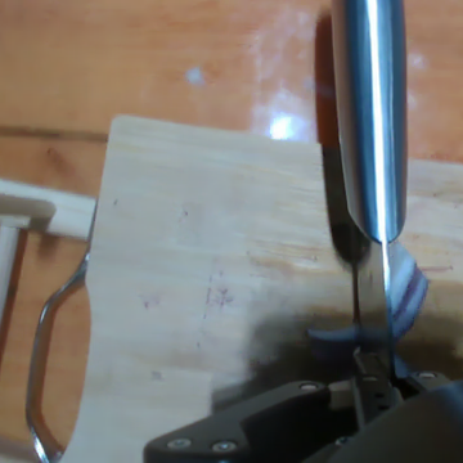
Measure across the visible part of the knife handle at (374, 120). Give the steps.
Real size ≈ 2.0 cm
Endpoints: (339, 122), (405, 120)
Apparent size = sqrt((405 - 339)^2 + (122 - 120)^2) = 66 px
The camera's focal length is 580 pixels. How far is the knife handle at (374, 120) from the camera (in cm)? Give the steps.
Depth = focal length * real size / apparent size = 580 * 2.0 / 66 = 17.6 cm
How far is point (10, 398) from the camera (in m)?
0.282
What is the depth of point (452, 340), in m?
0.261
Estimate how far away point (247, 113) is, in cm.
28.2
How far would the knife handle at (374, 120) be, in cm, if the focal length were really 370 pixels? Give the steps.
Depth = focal length * real size / apparent size = 370 * 2.0 / 66 = 11.2 cm
